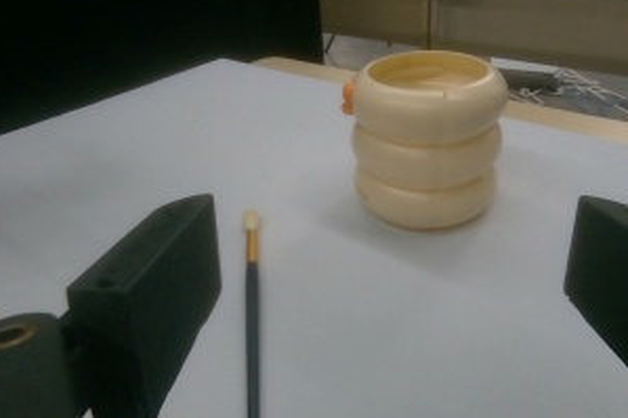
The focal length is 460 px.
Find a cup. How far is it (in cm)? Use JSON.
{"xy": [429, 139], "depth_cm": 27.0}
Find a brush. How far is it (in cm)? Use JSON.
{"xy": [253, 314], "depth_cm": 25.8}
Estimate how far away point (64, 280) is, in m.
0.297
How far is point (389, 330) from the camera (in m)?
0.247
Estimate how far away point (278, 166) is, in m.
0.407
